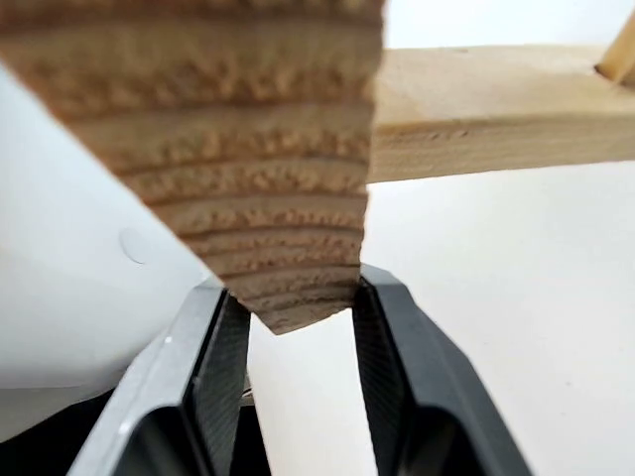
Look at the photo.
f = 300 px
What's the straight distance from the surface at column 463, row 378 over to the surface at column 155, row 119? around 7 cm
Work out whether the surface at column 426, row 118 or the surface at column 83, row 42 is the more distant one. the surface at column 426, row 118
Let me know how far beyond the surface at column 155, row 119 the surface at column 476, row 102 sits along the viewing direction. around 4 cm
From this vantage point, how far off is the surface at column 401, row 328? around 6 cm
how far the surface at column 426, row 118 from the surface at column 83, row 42 around 7 cm
